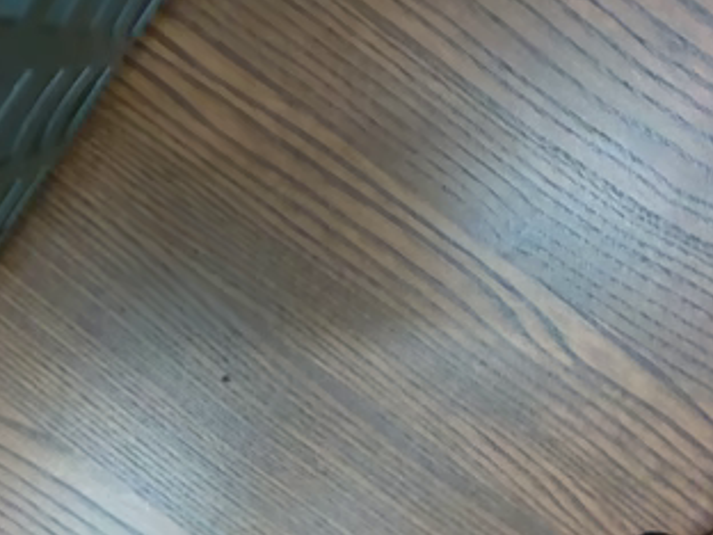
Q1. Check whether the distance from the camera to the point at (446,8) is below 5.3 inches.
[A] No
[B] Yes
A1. A

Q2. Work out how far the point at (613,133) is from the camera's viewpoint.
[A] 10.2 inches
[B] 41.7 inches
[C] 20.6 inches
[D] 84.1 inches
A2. A

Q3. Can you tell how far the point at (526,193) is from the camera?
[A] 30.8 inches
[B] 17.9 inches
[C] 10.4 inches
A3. C

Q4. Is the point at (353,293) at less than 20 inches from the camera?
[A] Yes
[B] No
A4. A

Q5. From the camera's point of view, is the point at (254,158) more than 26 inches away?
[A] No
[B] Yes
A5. A

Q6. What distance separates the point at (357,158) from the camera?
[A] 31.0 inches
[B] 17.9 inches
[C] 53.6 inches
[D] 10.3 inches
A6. D

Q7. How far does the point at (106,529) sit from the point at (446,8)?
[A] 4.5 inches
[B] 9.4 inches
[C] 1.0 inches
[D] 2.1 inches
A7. B

